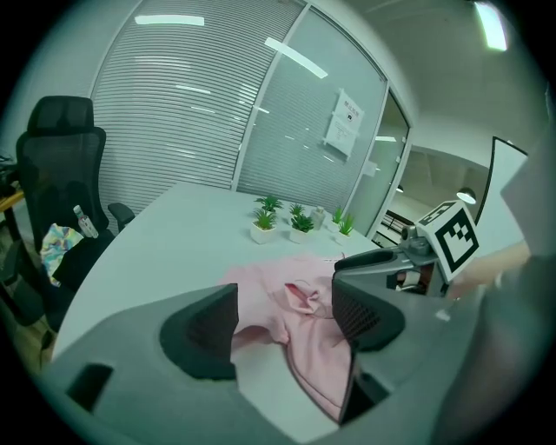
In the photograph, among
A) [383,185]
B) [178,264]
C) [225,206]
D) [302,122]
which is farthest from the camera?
[383,185]

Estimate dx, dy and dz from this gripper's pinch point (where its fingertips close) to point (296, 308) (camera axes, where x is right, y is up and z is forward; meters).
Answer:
(0.012, -0.073, 0.055)

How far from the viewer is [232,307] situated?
7.2cm

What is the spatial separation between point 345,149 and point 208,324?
1260 mm

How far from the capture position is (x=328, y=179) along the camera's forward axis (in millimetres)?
1060

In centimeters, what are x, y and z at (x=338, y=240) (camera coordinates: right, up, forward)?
(22.2, -8.2, 49.5)

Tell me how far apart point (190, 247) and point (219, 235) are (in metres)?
0.080

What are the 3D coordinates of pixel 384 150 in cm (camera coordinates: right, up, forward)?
(140.2, 94.9, 141.2)

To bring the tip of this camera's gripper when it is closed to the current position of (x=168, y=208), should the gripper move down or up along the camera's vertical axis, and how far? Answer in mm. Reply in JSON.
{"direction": "up", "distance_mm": 89}

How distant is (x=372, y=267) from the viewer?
13.9 centimetres

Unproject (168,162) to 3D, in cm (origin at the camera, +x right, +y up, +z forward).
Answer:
(-62.7, 31.4, 55.7)

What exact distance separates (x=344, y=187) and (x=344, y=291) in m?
1.291

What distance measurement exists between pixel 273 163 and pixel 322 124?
18.99 inches

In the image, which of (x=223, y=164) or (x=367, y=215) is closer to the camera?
(x=223, y=164)

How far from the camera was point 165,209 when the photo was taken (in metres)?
0.325

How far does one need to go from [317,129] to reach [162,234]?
1040 millimetres

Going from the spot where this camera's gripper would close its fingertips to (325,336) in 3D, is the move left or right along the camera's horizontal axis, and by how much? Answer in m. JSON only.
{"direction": "right", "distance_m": 0.052}

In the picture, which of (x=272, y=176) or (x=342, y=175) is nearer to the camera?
(x=272, y=176)

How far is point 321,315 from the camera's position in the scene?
0.170 meters

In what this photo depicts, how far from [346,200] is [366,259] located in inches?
48.54

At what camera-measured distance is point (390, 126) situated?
1242 millimetres

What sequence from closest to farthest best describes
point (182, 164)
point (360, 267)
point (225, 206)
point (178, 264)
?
1. point (360, 267)
2. point (178, 264)
3. point (225, 206)
4. point (182, 164)

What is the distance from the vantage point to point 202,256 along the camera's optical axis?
0.230 m

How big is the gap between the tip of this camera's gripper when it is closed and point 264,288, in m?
0.119

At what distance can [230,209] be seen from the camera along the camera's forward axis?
48.1 cm

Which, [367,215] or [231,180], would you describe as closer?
[231,180]

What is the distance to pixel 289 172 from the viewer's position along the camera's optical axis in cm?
89.6
